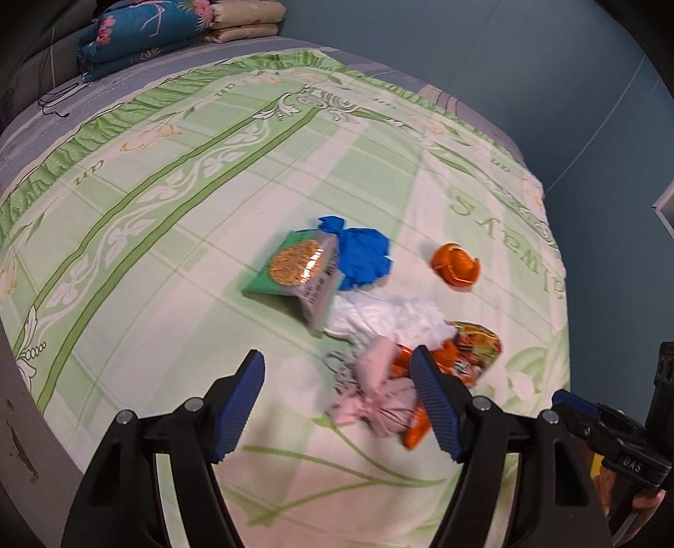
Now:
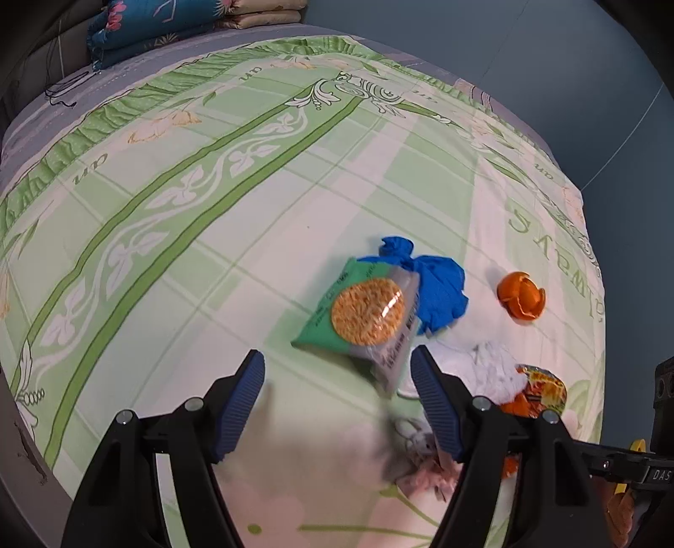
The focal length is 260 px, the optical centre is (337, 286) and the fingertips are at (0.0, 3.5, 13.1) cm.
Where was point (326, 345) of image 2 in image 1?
[265, 290]
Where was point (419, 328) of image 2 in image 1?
[342, 280]
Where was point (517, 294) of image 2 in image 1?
[449, 261]
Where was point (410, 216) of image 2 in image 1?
[350, 203]
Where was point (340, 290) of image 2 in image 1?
[278, 252]
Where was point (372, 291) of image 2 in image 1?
[300, 250]
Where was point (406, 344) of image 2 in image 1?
[328, 288]
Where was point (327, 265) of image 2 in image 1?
[273, 238]
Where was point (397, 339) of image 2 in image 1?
[317, 281]
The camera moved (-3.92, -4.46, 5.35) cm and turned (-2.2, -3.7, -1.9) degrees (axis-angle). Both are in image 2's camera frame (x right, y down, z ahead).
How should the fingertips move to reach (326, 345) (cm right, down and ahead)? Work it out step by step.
Same point in image 1: (265, 290)
Lens distortion: small
Without the rotation = (265, 290) rotated by (2.2, 3.7, 1.9) degrees = (283, 278)
Disparity in y = 278 − 345 = -67 px
Pixels from centre = 278 − 286 = -8 px
Depth = (focal length × move down − pixels from centre × move ahead) ÷ disparity = (260 × (-4.46) − (-8) × 5.35) ÷ (-67) = (-1159.6 − (-42.8)) ÷ (-67) = -1116.8 ÷ (-67) = 16.7 cm
Right of the camera = (x − centre x) × depth ÷ focal length = (326 − 337) × 16.7 ÷ 260 = -0.7 cm
Down from the camera = (y − centre y) × depth ÷ focal length = (345 − 286) × 16.7 ÷ 260 = 3.8 cm
From the fingertips = (right, down, depth) − fingertips = (-0.7, 3.8, 16.7) − (0.0, 3.5, 13.1) = (-0.7, 0.3, 3.6) cm
Between the fingers? no
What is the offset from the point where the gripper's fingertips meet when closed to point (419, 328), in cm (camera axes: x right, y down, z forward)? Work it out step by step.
Same point in image 1: (342, 280)
Lens distortion: small
Without the rotation = (342, 280) rotated by (2.2, 3.7, 1.9) degrees = (359, 270)
Disparity in x = 359 − 419 = -60 px
Pixels from centre = 359 − 337 = 22 px
Depth = (focal length × move right − pixels from centre × move ahead) ÷ disparity = (260 × (-3.92) − 22 × 5.35) ÷ (-60) = (-1019.2 − 117.7) ÷ (-60) = -1136.9 ÷ (-60) = 18.9 cm
Right of the camera ≈ 6.3 cm
Down from the camera ≈ 3.2 cm
From the fingertips = (right, down, depth) − fingertips = (6.3, 3.2, 18.9) − (0.0, 3.5, 13.1) = (6.3, -0.3, 5.8) cm
Between the fingers? no
